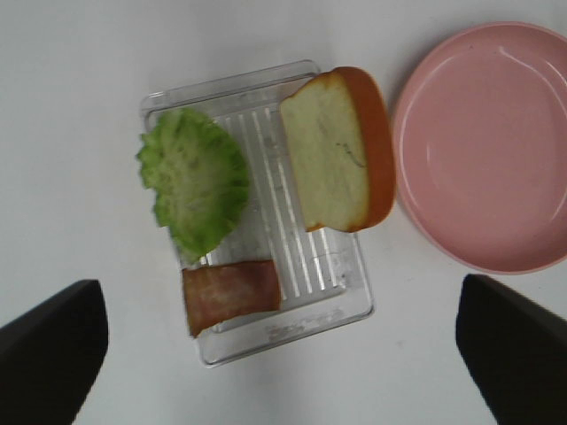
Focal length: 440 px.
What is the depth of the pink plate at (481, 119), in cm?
36.7
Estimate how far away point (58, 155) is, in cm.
34.9
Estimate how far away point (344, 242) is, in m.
0.376
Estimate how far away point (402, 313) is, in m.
0.381
